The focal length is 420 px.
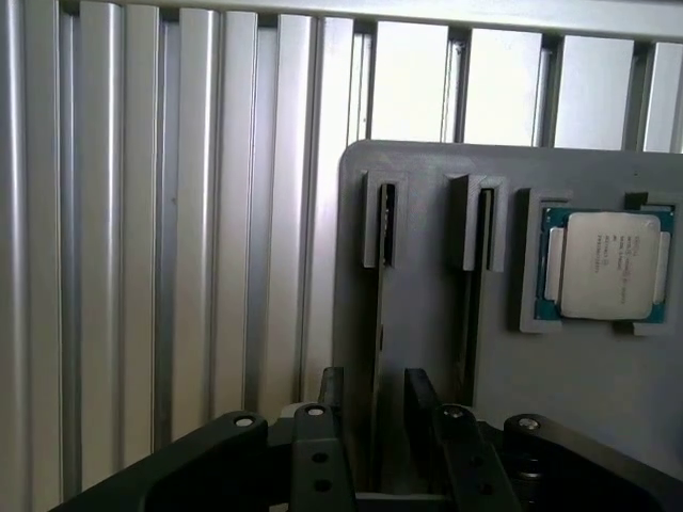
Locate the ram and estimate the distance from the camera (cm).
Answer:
(379,321), 16.3 cm

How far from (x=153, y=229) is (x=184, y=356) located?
5.7 centimetres

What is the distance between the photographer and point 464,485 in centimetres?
7.5

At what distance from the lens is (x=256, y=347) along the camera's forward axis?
0.607 feet

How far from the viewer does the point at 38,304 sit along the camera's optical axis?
17.9 cm

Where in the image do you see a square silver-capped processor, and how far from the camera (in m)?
[603, 268], 0.163 m

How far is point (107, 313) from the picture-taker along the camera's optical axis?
0.591 feet

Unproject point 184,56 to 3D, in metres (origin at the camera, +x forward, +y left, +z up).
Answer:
(0.173, 0.065, 0.085)

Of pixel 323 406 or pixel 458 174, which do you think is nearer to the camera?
pixel 323 406

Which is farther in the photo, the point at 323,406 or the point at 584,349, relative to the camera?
the point at 584,349

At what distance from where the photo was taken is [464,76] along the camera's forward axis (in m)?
0.177

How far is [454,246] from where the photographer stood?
0.166 m

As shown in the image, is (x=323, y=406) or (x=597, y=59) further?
(x=597, y=59)

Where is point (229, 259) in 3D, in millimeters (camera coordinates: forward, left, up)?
(180, 47, 1)

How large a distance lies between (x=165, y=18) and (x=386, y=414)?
0.192 meters

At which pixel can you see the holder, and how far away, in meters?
(598, 385), 0.181 meters

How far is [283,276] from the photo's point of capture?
181 mm

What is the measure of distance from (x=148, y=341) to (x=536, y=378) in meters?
0.169

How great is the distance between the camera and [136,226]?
7.01 inches

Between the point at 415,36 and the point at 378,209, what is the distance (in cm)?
7.9
